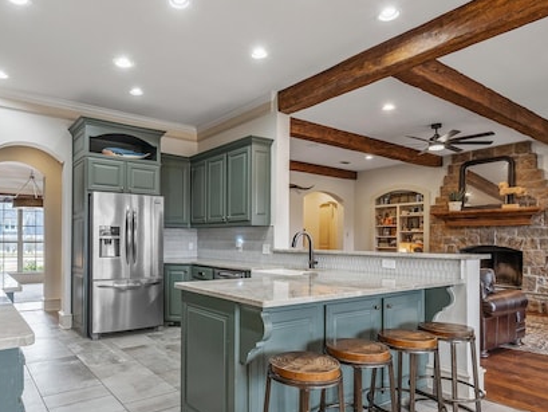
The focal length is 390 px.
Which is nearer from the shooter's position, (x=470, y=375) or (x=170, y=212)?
(x=470, y=375)

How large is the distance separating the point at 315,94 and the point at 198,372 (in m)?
3.20

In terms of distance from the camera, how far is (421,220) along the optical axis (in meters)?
9.61

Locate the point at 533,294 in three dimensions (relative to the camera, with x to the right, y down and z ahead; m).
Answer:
(4.43, 1.56, 7.41)

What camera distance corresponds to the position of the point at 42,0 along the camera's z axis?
2879mm

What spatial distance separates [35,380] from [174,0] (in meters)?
3.28

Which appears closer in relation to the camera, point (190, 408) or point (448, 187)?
point (190, 408)

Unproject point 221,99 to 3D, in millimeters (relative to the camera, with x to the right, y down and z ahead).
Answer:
(-702, -1358, 5145)

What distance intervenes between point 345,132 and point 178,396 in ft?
16.8

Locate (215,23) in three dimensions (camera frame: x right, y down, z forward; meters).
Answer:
(-0.51, -1.52, 3.37)

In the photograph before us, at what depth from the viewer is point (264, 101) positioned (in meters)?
5.12

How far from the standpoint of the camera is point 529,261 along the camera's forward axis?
763 centimetres

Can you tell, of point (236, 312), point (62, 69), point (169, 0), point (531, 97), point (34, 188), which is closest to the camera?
point (236, 312)

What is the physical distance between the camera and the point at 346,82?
163 inches

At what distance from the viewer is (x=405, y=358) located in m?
3.15

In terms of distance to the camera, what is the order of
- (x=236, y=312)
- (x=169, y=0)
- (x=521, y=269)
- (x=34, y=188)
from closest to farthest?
(x=236, y=312)
(x=169, y=0)
(x=521, y=269)
(x=34, y=188)

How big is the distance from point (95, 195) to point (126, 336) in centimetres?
178

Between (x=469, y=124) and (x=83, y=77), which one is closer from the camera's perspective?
(x=83, y=77)

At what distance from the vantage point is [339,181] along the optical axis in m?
10.4

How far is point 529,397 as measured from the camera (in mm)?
3275

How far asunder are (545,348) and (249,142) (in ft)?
13.5

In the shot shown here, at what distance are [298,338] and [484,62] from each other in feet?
11.7

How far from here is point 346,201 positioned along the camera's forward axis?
1047cm
